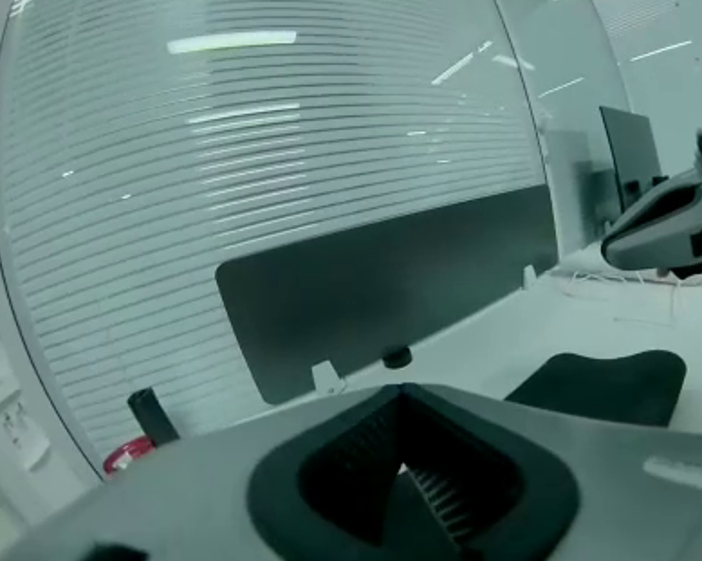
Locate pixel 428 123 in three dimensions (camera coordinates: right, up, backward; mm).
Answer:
(153, 323, -490)

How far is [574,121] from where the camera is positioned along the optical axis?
0.685m

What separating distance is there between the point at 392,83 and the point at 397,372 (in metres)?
0.546

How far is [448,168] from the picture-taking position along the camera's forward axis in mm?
517

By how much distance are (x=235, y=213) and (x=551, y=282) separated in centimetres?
71.0

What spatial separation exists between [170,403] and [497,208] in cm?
72.7

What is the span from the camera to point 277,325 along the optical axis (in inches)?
16.23

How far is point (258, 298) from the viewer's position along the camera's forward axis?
1.306ft

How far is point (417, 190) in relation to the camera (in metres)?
0.499

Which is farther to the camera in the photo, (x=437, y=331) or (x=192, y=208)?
(x=437, y=331)

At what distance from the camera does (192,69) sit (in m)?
0.342

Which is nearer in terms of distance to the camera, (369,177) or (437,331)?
(369,177)

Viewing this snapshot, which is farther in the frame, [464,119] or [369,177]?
[464,119]

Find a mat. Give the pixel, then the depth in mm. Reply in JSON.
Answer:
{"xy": [603, 386], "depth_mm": 246}

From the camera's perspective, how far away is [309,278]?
419mm

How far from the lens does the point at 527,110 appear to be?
1.926 ft

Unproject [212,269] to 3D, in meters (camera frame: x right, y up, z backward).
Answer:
(-0.213, 0.014, -0.405)

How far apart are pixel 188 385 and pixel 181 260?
199mm
